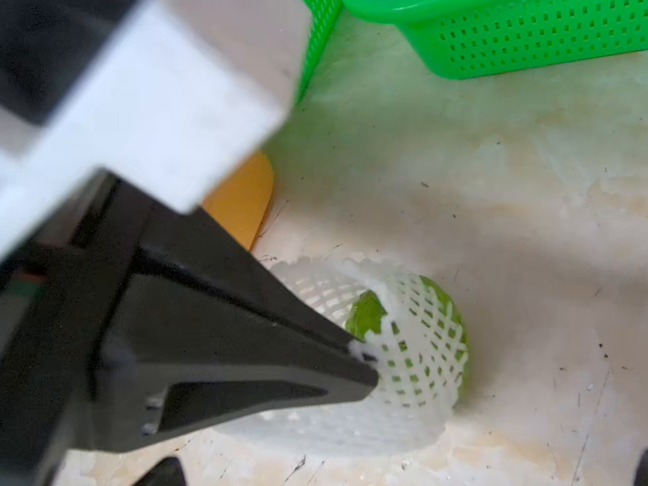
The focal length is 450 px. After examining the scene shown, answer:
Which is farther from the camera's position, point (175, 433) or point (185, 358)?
point (175, 433)

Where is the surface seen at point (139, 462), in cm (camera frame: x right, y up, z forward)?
(-12.1, -13.9, 34.1)

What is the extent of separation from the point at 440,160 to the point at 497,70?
0.073 metres

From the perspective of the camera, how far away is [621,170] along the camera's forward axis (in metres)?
0.246

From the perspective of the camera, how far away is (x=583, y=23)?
247 mm

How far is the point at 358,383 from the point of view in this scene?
0.490 feet

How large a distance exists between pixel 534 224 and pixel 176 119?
0.248 m

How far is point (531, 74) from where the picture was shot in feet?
1.000

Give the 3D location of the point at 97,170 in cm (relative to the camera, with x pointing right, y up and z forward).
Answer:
(-3.1, 1.0, 7.1)

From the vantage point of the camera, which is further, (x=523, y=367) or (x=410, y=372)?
(x=523, y=367)

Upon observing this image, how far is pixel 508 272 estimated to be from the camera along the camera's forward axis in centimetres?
25.8

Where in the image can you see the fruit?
[365, 315]

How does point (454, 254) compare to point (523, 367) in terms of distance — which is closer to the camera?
point (523, 367)

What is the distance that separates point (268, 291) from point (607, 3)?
0.242 metres

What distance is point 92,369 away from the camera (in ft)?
0.352

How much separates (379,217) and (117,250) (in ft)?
0.739

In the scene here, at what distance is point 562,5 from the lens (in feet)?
0.780

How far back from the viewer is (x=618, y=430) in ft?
0.657
